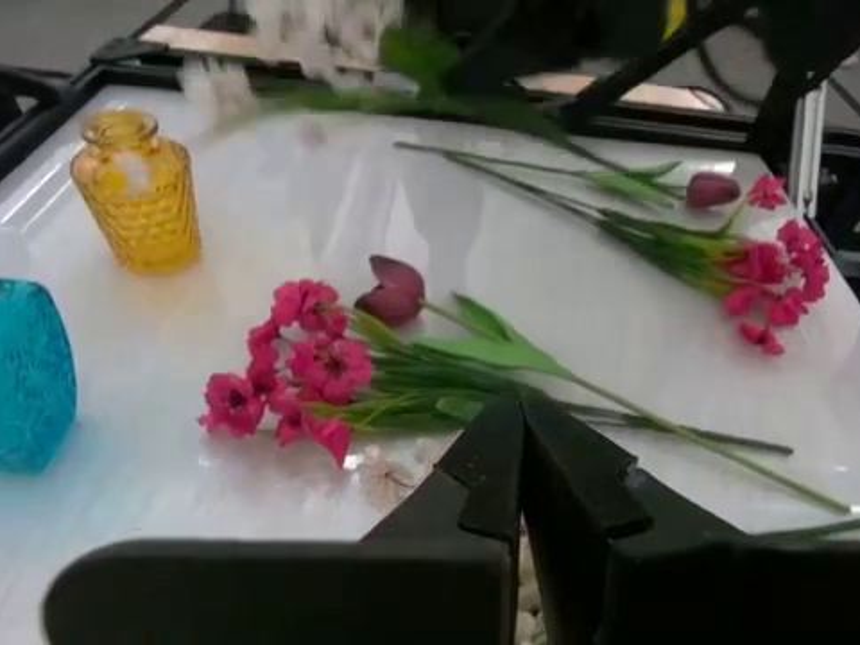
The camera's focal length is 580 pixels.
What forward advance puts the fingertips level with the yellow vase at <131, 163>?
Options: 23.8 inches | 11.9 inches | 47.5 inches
11.9 inches
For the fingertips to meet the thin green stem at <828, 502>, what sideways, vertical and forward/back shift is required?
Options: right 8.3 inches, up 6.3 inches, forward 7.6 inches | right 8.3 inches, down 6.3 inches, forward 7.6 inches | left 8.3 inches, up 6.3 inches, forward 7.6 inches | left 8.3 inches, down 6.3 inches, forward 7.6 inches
right 8.3 inches, down 6.3 inches, forward 7.6 inches
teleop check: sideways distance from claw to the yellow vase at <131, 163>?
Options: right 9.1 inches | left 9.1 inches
left 9.1 inches
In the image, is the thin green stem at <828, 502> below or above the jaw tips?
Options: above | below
below
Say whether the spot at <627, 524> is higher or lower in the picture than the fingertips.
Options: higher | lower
lower
